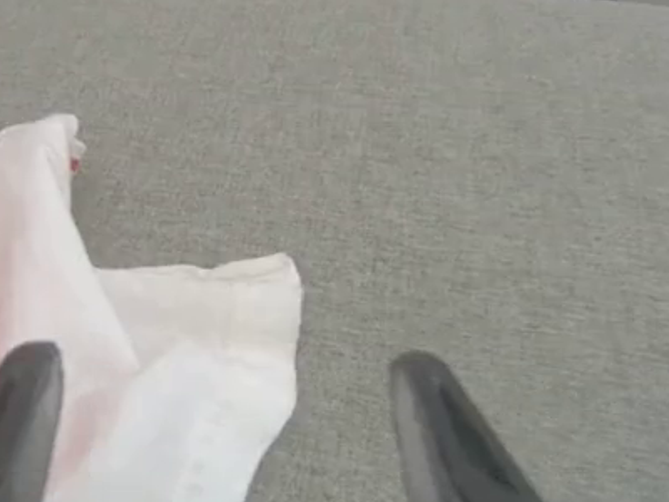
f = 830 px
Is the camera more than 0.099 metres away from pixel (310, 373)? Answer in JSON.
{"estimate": true}
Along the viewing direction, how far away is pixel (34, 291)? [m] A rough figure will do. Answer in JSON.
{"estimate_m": 0.18}
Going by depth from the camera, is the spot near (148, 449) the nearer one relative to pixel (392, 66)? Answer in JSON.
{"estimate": true}
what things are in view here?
a whitish-pink piece of cloth, a grey woven-looking surface and two dark gripper fingers.
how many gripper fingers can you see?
there are two gripper fingers in view.
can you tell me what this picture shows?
a pale, pinkish-white cloth lies crumpled on a grey fabric-like surface, with the tips of a dark gripper reaching in from the bottom.
